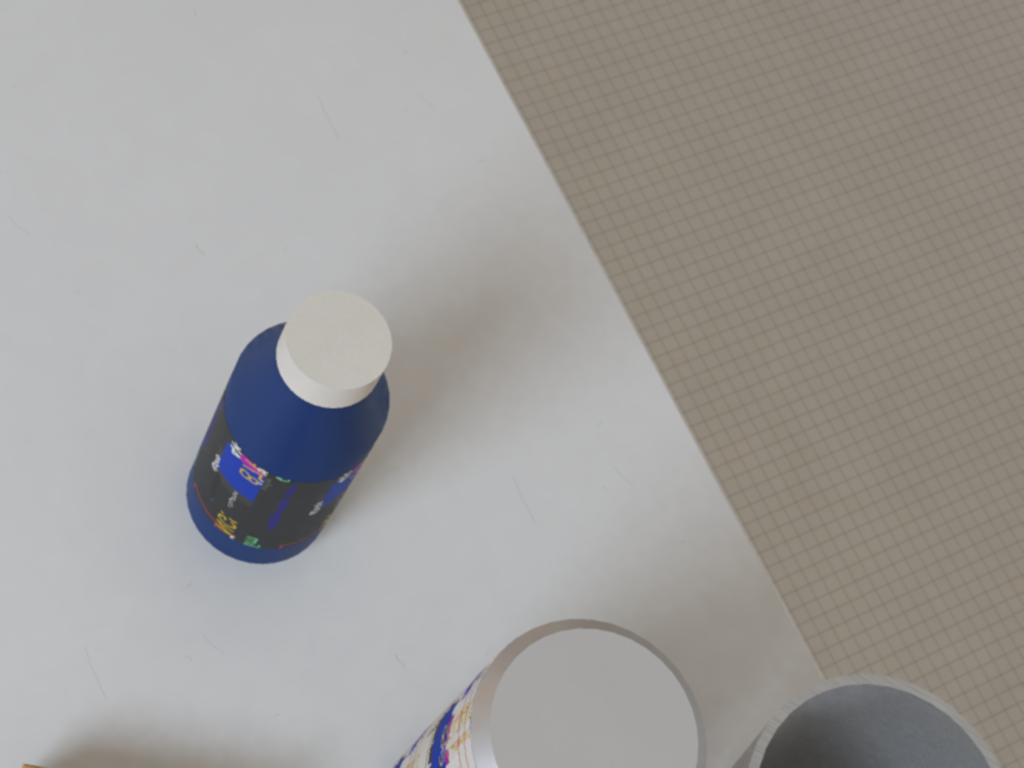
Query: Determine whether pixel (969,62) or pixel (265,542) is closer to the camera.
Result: pixel (265,542)
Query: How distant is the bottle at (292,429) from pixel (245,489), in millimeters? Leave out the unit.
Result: 43
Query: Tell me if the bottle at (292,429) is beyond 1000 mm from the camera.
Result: no
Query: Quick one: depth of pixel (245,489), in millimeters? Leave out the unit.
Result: 666
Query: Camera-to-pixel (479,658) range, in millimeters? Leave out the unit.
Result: 723
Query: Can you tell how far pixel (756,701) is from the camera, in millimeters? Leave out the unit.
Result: 745
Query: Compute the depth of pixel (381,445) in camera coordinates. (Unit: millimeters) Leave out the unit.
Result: 744
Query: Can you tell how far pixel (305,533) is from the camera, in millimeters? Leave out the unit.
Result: 698
